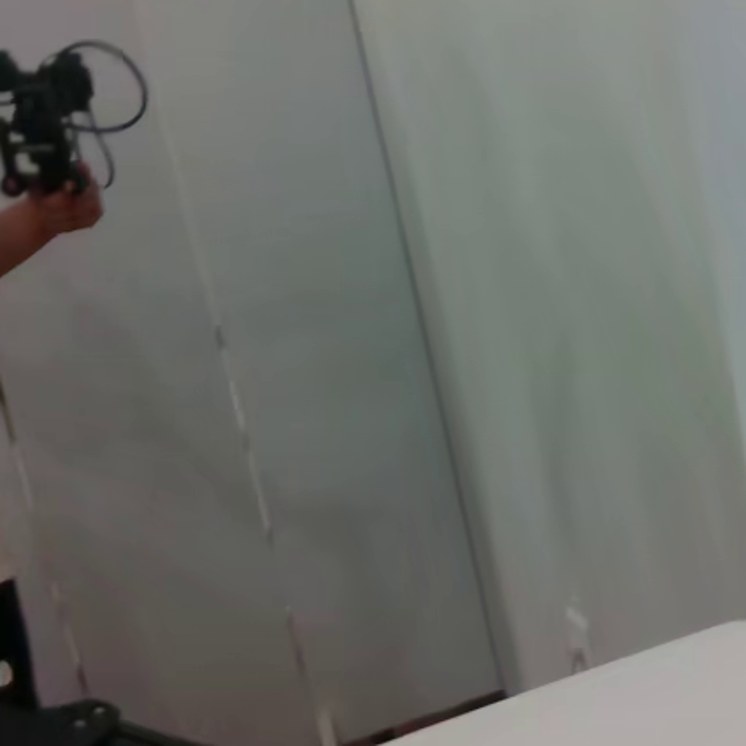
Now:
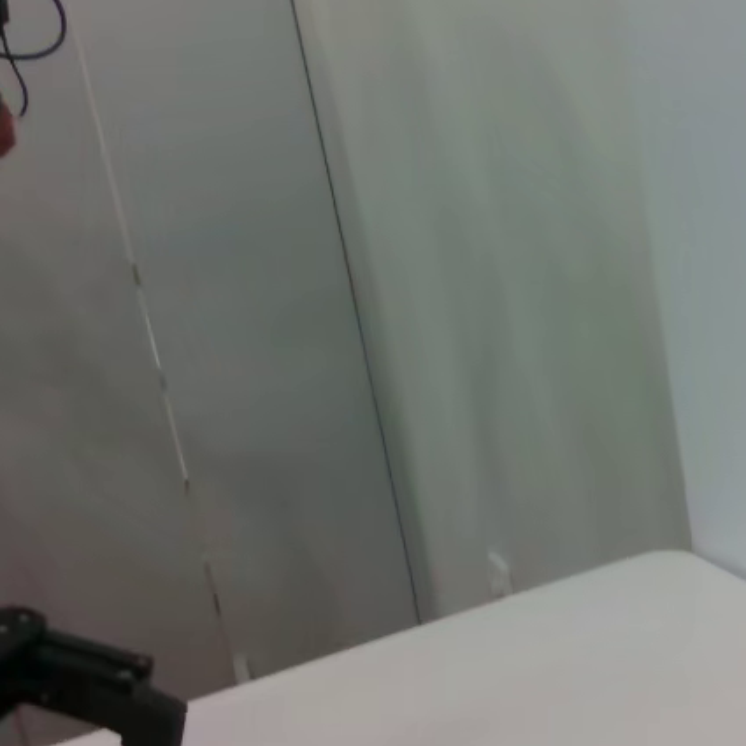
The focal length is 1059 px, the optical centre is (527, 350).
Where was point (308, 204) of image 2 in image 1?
[381, 261]
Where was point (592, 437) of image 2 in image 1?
[667, 496]
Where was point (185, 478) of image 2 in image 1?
[266, 532]
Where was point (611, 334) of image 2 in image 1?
[683, 393]
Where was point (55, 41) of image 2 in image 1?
[137, 112]
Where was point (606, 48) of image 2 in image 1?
[670, 114]
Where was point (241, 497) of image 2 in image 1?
[321, 550]
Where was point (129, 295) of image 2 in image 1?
[211, 355]
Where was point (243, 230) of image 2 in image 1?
[319, 289]
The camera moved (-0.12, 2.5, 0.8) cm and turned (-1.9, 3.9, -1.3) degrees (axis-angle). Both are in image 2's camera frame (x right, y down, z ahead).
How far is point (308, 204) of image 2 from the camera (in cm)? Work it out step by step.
In image 1: (381, 261)
Lens distortion: small
Without the rotation = (381, 261) rotated by (1.9, -3.9, 1.3) degrees = (309, 220)
Parallax in y = 220 - 204 = 16 px
Pixels from centre = 220 - 350 = -130 px
Depth = (focal length * move down - pixels from centre * move ahead) / parallax = (1059 * 2.5 - (-130) * 0.8) / 16 = (2647.5 - (-104)) / 16 = 2751.5 / 16 = 172.0 cm
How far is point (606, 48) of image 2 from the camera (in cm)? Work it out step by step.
In image 1: (670, 114)
Lens distortion: small
Without the rotation = (670, 114) rotated by (1.9, -3.9, 1.3) degrees = (604, 81)
Parallax in y = 81 - 48 = 33 px
Pixels from centre = 81 - 350 = -269 px
Depth = (focal length * move down - pixels from centre * move ahead) / parallax = (1059 * 2.5 - (-269) * 0.8) / 33 = (2647.5 - (-215.2)) / 33 = 2862.7 / 33 = 86.7 cm
